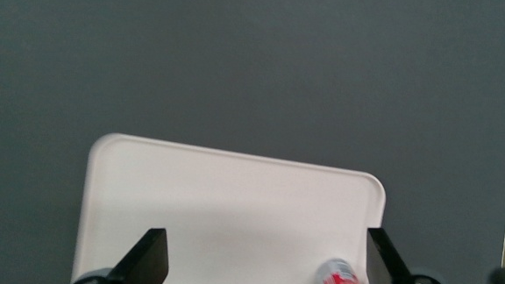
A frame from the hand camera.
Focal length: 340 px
[request] Determine how far the end effector tips are from the tray at <220, 206>. Tell me briefly.
[reply] Measured at the fingertips, my distance to the tray at <220, 206> is 10.7 inches.
